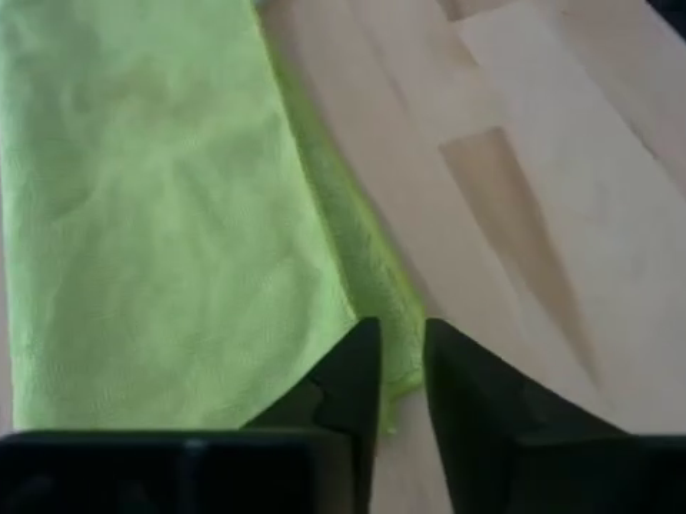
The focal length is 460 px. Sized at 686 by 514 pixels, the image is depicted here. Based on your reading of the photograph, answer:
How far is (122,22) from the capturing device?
0.888 feet

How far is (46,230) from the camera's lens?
217 mm

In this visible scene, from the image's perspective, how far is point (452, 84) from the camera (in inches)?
8.80

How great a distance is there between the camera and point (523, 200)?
19.3cm

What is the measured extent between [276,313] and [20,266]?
119mm

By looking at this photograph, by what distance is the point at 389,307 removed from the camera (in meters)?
0.18

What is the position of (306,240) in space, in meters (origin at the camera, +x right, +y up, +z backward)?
(-0.015, 0.007, -0.199)

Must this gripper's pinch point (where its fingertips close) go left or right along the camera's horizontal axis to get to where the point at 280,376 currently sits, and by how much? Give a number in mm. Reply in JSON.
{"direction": "left", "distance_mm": 40}

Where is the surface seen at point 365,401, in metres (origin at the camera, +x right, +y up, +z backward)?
(0.003, -0.021, -0.067)

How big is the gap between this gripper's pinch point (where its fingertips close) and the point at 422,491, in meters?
0.07

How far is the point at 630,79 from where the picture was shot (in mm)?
212

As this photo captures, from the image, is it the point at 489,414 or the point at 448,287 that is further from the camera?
the point at 448,287

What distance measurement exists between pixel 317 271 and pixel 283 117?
0.08 metres

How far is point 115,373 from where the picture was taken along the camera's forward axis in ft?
0.62

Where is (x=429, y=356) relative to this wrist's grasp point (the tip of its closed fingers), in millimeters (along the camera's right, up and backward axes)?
(1, 0, 18)

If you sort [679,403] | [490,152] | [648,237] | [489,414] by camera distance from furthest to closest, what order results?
1. [490,152]
2. [648,237]
3. [679,403]
4. [489,414]

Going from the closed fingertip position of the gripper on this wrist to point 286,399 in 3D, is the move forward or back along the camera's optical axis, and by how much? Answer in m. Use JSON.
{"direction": "back", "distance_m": 0.042}

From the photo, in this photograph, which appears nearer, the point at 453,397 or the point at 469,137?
the point at 453,397

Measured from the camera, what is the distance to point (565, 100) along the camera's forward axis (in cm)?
21.1

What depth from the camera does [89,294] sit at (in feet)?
0.67

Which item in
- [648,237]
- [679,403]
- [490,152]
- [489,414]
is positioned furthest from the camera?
[490,152]

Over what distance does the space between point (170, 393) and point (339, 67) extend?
0.17 meters

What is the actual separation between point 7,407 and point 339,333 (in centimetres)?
13.4

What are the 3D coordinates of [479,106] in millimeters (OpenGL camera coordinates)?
(65, 71, -216)

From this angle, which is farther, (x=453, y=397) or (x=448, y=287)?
(x=448, y=287)

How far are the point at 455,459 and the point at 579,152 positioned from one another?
0.17m

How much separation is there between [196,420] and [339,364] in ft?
0.40
